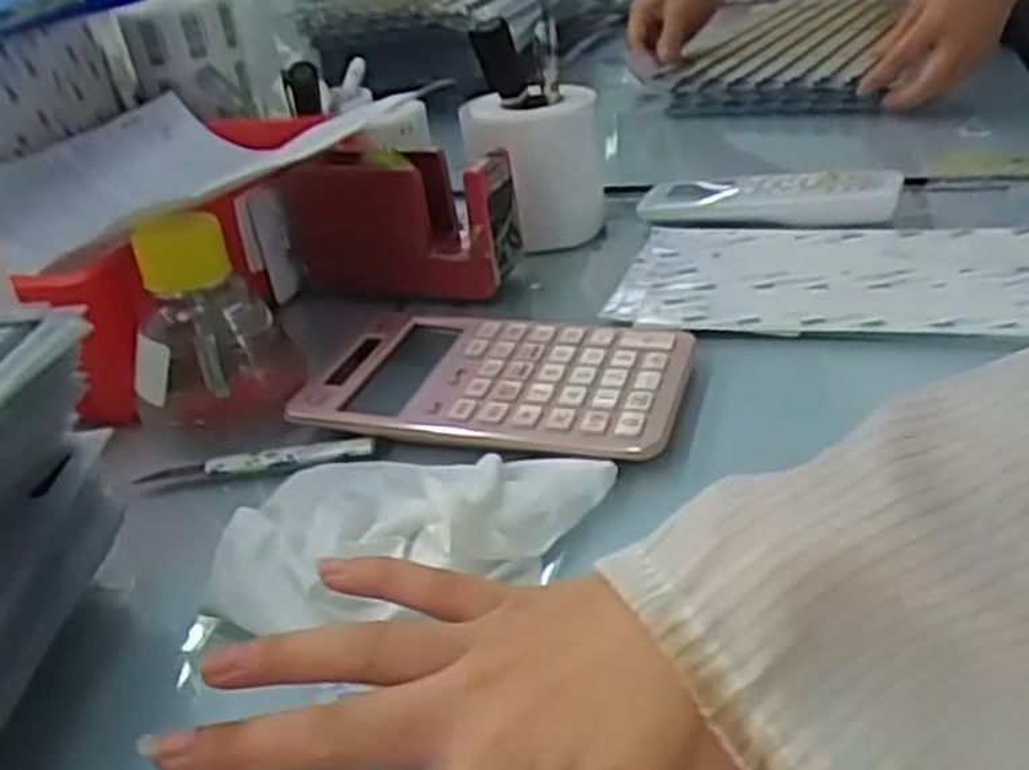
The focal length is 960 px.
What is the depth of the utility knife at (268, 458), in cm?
43.8
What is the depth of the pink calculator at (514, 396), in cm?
46.4
